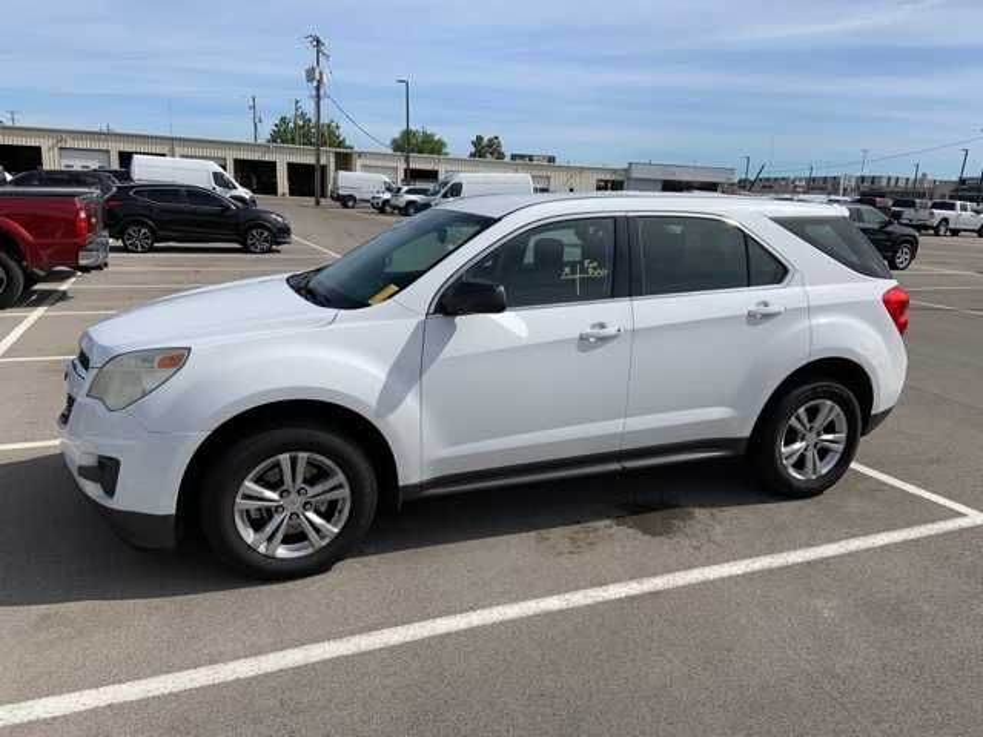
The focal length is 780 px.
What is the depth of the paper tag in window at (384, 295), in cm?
372.3
